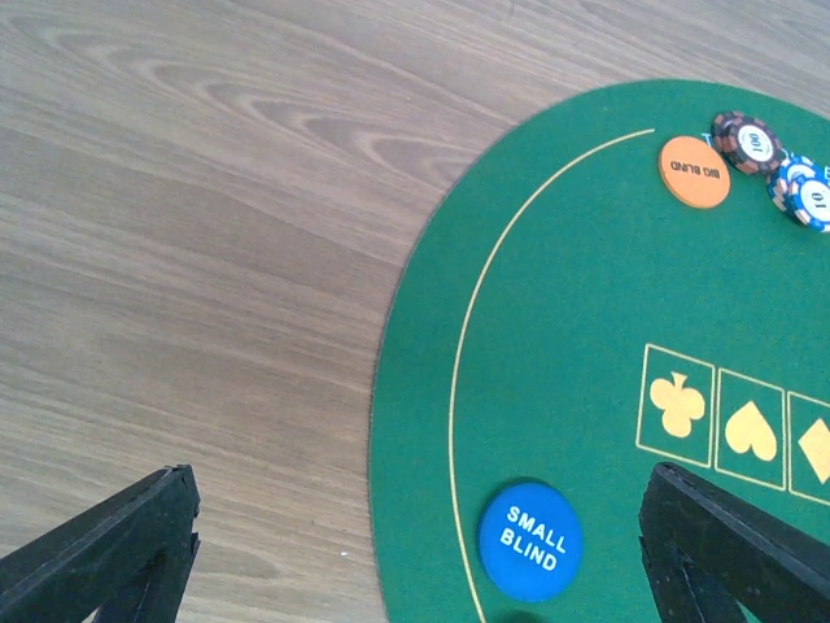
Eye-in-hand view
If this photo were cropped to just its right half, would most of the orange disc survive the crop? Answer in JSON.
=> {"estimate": "yes"}
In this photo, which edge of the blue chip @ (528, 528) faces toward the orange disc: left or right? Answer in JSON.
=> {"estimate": "right"}
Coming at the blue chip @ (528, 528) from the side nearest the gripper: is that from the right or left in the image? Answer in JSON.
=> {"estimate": "left"}
